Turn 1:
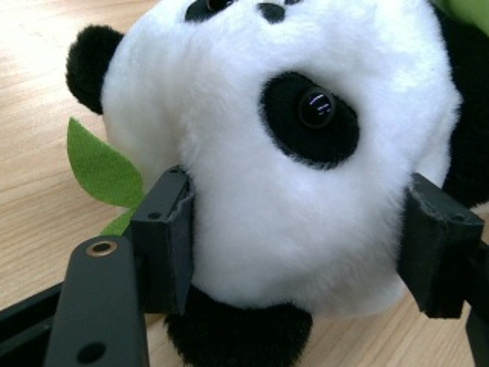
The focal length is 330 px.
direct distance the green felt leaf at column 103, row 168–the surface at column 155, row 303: 0.052 m.
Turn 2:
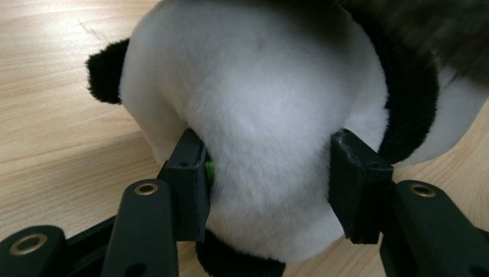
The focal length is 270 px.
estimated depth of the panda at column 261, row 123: 0.083 m.
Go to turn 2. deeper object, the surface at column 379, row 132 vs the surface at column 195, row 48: The surface at column 379, row 132.
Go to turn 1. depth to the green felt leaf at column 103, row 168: 0.106 m.
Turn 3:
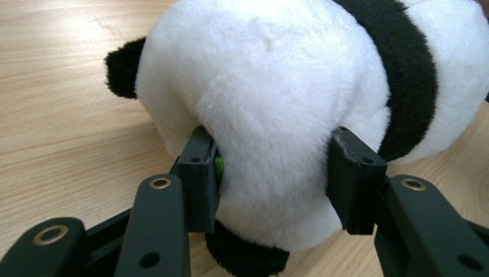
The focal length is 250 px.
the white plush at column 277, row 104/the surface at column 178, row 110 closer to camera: The white plush at column 277, row 104.
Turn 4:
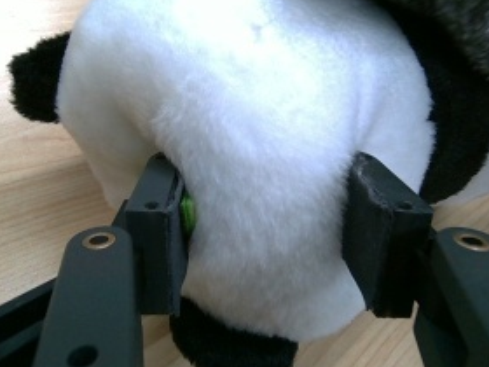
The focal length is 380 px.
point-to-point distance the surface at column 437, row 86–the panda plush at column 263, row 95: 0.072 m.
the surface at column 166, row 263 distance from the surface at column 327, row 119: 0.047 m.
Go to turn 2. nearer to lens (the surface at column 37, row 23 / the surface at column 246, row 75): The surface at column 246, row 75.
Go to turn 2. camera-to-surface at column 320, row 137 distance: 0.088 m.
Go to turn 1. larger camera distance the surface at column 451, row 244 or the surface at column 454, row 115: The surface at column 454, row 115.
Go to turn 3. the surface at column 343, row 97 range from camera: 0.090 m.
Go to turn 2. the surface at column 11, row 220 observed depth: 0.124 m.
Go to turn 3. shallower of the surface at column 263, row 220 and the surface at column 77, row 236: The surface at column 77, row 236.
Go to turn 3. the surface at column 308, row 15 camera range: 0.105 m.
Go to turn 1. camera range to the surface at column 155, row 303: 0.072 m.
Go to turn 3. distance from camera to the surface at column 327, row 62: 0.099 m.
